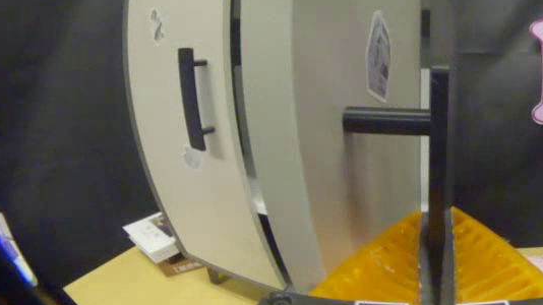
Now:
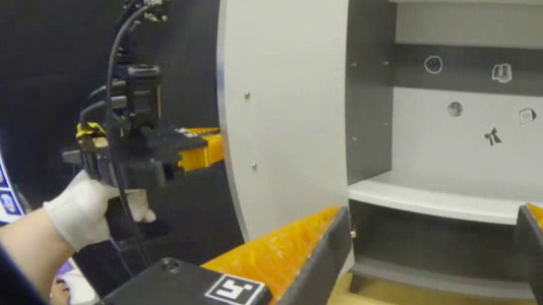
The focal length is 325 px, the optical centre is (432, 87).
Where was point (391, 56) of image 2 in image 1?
hidden
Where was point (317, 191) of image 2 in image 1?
hidden
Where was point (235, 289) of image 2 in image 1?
on the gripper
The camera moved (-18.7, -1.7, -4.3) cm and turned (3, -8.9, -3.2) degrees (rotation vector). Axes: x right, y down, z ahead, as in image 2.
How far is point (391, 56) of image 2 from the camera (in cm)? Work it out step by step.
Same point in image 1: hidden, so can't triangulate
Estimated depth: about 81.2 cm
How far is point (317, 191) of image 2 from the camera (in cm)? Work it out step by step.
Same point in image 1: hidden, so can't triangulate
Estimated depth: about 48.3 cm
